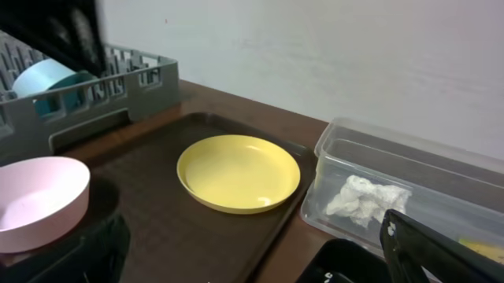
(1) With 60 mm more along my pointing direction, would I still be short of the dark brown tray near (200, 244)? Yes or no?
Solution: Yes.
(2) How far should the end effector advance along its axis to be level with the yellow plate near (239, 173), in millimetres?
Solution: About 270 mm.
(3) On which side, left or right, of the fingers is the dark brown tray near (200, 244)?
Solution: Left.
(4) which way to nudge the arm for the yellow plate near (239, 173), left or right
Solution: Left.
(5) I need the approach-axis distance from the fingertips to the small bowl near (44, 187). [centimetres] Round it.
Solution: About 19 cm.
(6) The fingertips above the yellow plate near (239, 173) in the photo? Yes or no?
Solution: No.
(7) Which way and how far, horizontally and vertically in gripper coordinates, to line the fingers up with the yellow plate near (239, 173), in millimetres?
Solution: Left by 18 mm, down by 142 mm.
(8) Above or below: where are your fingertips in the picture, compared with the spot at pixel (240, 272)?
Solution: Above.
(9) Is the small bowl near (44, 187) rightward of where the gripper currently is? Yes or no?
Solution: No.
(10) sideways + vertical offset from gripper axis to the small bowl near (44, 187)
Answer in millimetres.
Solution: Left by 259 mm, down by 115 mm.
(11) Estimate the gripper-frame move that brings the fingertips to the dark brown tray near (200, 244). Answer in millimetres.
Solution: Left by 56 mm, down by 154 mm, forward by 139 mm.
